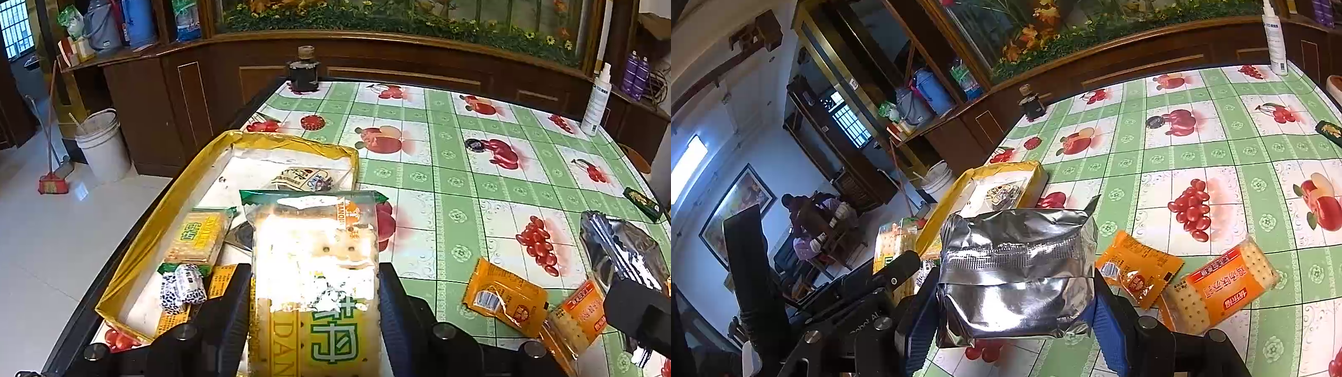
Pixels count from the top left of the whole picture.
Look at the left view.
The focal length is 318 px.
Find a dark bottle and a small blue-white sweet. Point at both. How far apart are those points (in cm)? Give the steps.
Dark bottle: at (304, 71), depth ~ 62.7 cm
Small blue-white sweet: at (183, 286), depth ~ 23.9 cm
Gap across the image ~ 33.8 cm
Depth gap = 62.7 - 23.9 = 38.8 cm
Distance = sqrt(gap across the image**2 + depth gap**2) = sqrt(33.8**2 + 38.8**2) = 51.5 cm
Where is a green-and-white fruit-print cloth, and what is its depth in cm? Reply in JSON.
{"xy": [458, 171], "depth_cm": 42.0}
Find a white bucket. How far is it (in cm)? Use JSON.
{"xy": [103, 145], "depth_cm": 156.3}
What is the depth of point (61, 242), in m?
1.33
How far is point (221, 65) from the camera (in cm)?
138.5
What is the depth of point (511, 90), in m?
1.17
